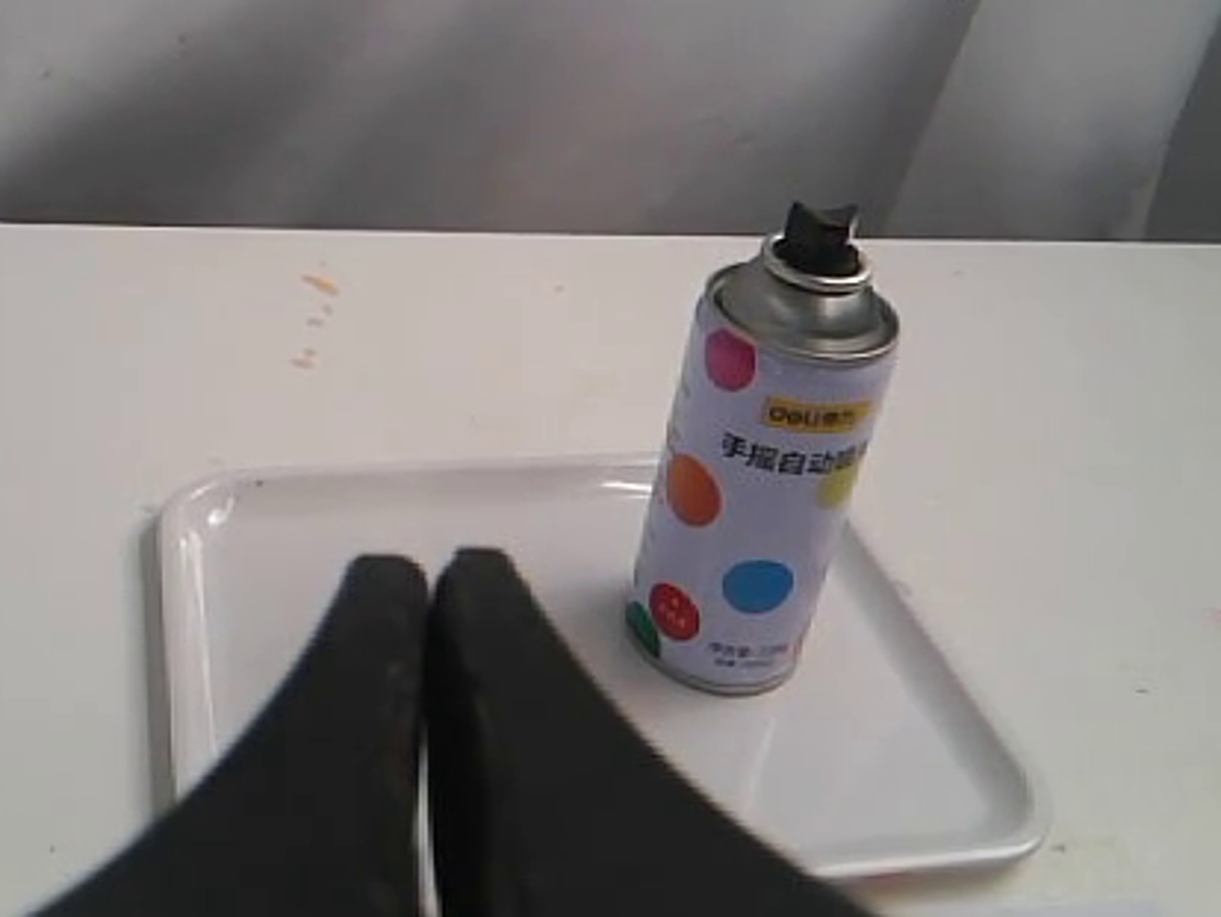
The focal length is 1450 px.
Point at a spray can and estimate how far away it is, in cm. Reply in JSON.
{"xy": [791, 334], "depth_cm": 42.5}
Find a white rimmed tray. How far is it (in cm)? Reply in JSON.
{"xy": [871, 768], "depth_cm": 46.5}
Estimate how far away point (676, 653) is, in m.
0.486
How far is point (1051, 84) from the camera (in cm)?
90.2
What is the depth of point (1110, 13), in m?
0.886
